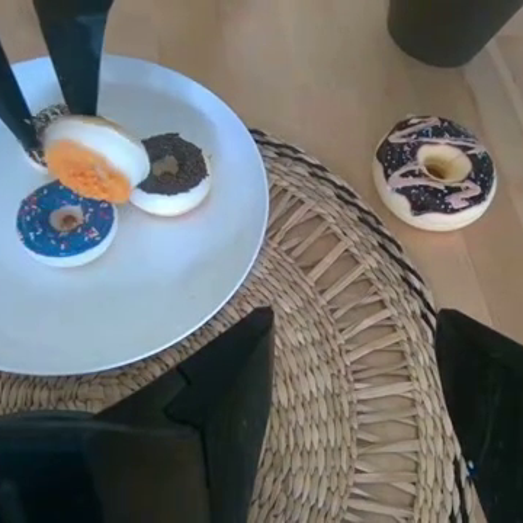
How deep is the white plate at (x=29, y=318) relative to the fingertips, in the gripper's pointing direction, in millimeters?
117 millimeters

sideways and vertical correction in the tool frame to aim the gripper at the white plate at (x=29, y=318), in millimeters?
left: 156 millimeters, then down: 55 millimeters

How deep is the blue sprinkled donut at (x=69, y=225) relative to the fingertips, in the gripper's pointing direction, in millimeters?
139 millimeters

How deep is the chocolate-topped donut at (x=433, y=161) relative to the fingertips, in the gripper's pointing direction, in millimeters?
217 millimeters

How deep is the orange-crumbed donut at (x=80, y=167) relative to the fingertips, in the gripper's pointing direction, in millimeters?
121 millimeters

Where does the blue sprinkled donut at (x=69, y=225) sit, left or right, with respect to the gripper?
left

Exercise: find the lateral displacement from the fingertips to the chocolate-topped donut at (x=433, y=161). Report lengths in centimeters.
right: 6.6 centimeters

